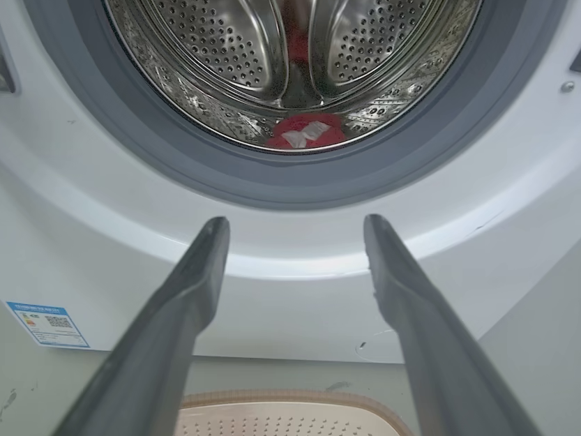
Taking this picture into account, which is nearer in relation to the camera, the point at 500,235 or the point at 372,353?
the point at 500,235

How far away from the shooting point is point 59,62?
234 mm

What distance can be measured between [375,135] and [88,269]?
0.326 m

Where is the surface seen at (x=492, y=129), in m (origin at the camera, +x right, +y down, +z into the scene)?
(0.163, -0.072, 0.268)

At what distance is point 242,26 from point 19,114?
1.347ft

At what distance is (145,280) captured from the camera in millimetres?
376

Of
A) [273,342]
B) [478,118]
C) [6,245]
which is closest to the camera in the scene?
[478,118]

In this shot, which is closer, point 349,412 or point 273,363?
point 349,412

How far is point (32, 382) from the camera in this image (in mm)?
488

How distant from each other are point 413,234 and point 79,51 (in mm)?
320

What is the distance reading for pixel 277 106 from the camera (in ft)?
2.183

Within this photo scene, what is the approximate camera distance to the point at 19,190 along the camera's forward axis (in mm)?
289

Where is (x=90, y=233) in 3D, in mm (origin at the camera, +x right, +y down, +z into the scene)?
(-185, 14, 324)

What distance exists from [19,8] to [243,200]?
0.674ft

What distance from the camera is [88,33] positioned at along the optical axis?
0.238 meters

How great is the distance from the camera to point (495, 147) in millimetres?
278

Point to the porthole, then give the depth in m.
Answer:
(291,184), 0.314 m

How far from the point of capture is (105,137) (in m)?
0.278
